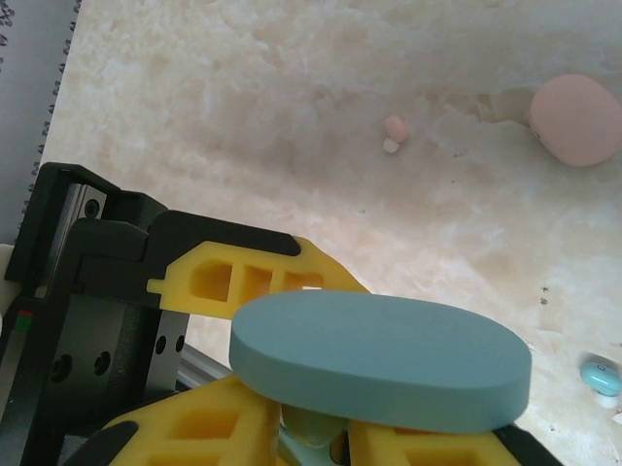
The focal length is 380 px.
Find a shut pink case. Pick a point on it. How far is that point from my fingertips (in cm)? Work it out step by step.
Where the fingertips would meet: at (313, 381), depth ≈ 9.3 cm
Shut pink case: at (576, 118), depth ≈ 23.1 cm
Ahead = object depth − fingertip depth = 23.1 − 9.3 = 13.8 cm
Right of the fingertips ≈ 16.2 cm
Down from the fingertips ≈ -10.8 cm
Total distance = √(ahead² + right² + down²) = √(13.8² + 16.2² + (-10.8)²) = 23.9 cm
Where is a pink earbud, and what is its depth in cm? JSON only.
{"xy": [394, 131], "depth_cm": 29.3}
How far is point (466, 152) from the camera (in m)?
0.280
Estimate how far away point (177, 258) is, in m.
0.097
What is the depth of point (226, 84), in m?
0.374
